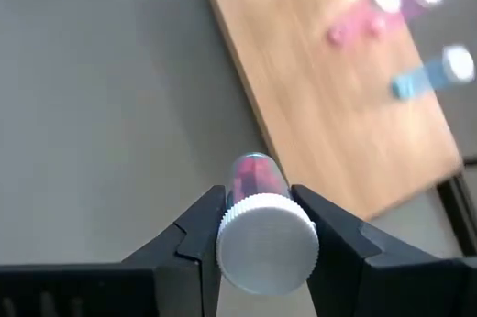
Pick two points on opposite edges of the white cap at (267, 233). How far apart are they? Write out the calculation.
True size ~ 2.6 cm
Edges: (267, 193), (267, 294)
Size in the image = 294 - 193 = 101 px
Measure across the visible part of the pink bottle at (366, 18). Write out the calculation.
True size ~ 3.6 cm
Edges: (353, 3), (379, 33)
Size in the image = sqrt((379 - 353)**2 + (33 - 3)**2) = 40 px
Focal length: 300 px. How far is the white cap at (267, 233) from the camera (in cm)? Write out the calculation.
Distance = focal length * true size / size in the image = 300 * 2.6 / 101 = 7.7 cm
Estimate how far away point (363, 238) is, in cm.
6.7
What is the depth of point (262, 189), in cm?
8.5
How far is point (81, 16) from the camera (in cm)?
25.4
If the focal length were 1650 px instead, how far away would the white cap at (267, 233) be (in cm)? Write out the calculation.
Distance = focal length * true size / size in the image = 1650 * 2.6 / 101 = 42.5 cm
